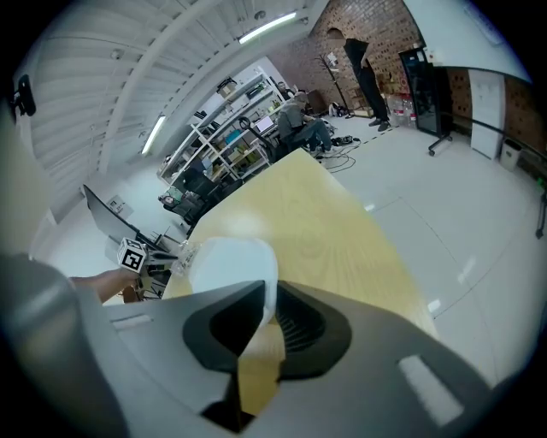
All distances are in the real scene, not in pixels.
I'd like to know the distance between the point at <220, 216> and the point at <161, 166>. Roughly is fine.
Around 4.1m.
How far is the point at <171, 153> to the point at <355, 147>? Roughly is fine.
It comes to 5.2m.
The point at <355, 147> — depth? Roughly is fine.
I'd estimate 1.5m.
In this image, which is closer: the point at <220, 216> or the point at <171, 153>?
The point at <220, 216> is closest.
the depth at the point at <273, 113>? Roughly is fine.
2.3m from the camera.
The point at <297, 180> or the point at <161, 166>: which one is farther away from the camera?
The point at <161, 166>, I'd say.
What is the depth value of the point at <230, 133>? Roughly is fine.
Around 2.6m.
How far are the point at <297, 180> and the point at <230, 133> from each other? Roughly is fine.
My estimate is 3.2m.
